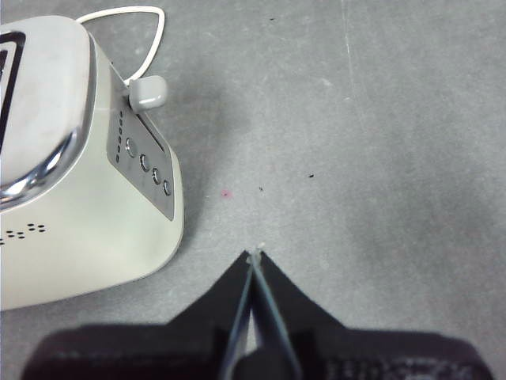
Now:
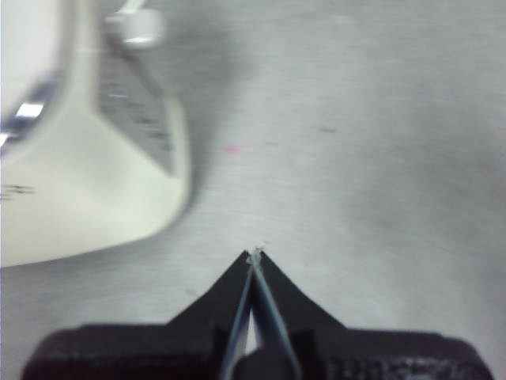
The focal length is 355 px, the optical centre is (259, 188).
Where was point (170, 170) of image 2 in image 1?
[168, 213]
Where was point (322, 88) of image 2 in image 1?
[305, 139]
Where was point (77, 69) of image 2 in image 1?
[94, 125]
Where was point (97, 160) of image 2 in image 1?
[106, 201]
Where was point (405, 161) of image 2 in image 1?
[381, 202]
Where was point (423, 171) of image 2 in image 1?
[397, 211]
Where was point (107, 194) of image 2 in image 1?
[112, 233]
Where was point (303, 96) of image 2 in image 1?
[288, 146]
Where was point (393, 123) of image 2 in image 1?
[368, 169]
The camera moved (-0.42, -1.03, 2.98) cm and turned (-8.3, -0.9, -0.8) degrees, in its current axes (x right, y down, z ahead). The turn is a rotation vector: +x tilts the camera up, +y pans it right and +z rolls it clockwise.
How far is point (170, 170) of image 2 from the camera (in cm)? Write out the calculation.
Match in image 1: (168, 213)
Lens distortion: small
Corrected for the turn = (168, 213) rotated by (8.3, 0.9, 0.8) degrees = (174, 160)
Disparity in y = 160 - 170 = -10 px
Pixels from centre = 160 - 188 = -28 px
Depth = (focal length * move down - pixels from centre * move ahead) / disparity = (355 * (-1.03) - (-28) * 2.98) / (-10) = (-365.65 - (-83.44)) / (-10) = -282.21 / (-10) = 28.2 cm
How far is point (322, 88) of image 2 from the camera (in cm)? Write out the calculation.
Match in image 1: (305, 139)
Lens distortion: small
Corrected for the turn = (305, 139) rotated by (8.3, 0.9, 0.8) degrees = (313, 86)
Disparity in x = 313 - 322 = -9 px, too small to triangulate
Estimated depth ≈ 33.9 cm
